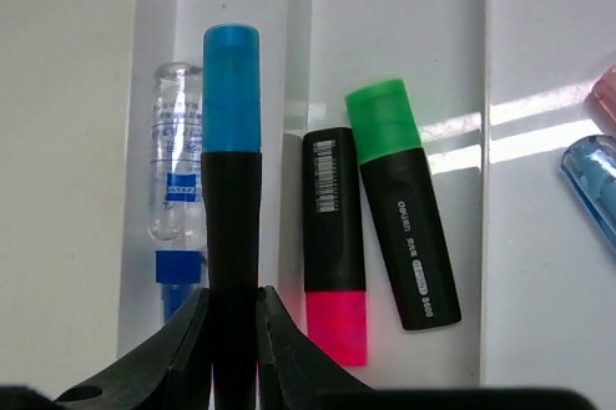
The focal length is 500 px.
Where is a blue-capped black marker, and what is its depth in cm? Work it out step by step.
Pixel: (231, 74)
Opposite edges: (207, 221), (258, 221)
Apparent size = 258 − 207 = 51 px
True size ≈ 1.4 cm
Depth = focal length × true size / apparent size = 500 × 1.4 / 51 = 13.7 cm
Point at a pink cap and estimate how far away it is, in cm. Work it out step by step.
Pixel: (336, 312)
Opposite edges: (309, 329), (366, 327)
Apparent size = √((366 − 309)² + (329 − 327)²) = 57 px
True size ≈ 2.4 cm
Depth = focal length × true size / apparent size = 500 × 2.4 / 57 = 21.1 cm
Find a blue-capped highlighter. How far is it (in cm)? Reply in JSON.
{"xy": [607, 175], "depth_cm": 17.9}
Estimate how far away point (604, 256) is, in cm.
18.6
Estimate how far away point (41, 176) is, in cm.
30.9
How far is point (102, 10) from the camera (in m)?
0.299
